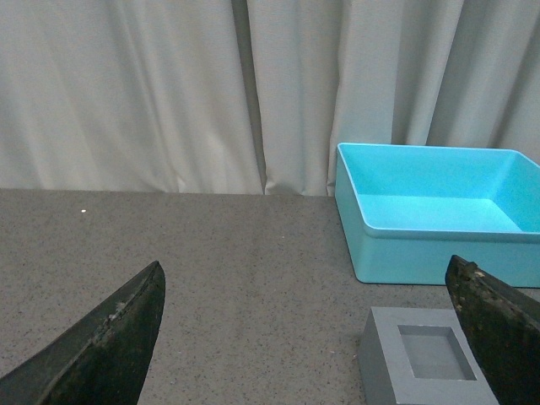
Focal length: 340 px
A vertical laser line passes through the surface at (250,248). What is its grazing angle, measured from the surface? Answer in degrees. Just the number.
90
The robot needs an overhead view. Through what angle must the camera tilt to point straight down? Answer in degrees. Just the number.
57
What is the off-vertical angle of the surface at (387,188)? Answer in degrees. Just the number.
2
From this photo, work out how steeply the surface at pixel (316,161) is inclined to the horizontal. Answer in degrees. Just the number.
87
